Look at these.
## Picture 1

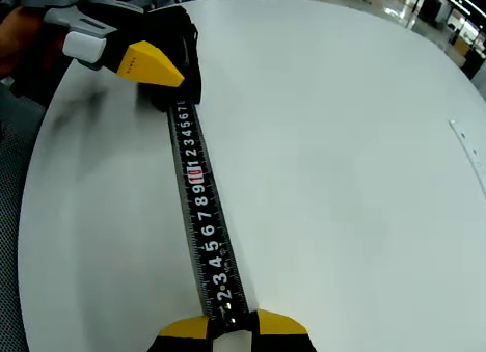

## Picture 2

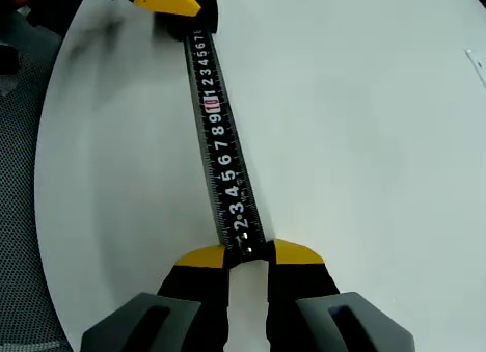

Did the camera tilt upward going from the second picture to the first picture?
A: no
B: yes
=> B
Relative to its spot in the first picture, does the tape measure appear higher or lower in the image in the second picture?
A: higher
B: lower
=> A
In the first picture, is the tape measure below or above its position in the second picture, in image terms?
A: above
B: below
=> B
